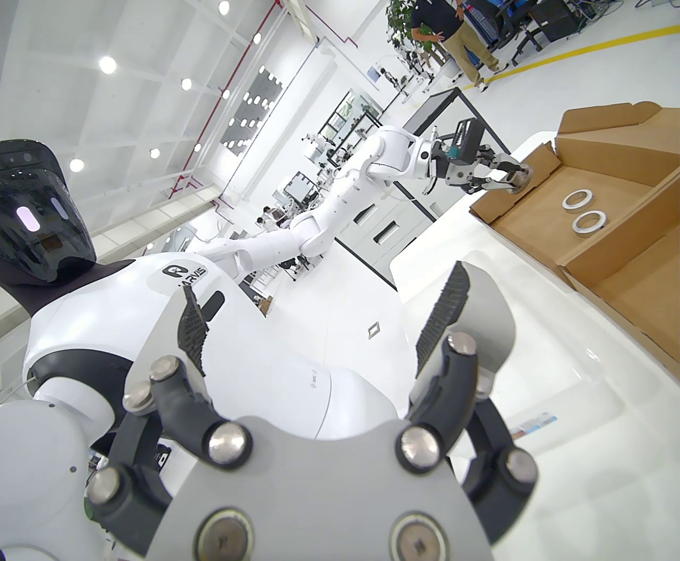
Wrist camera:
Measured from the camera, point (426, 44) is 3.80 m away.
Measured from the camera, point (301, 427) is 0.41 m away.
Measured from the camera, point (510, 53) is 3.15 m away.
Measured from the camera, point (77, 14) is 2.33 m away.
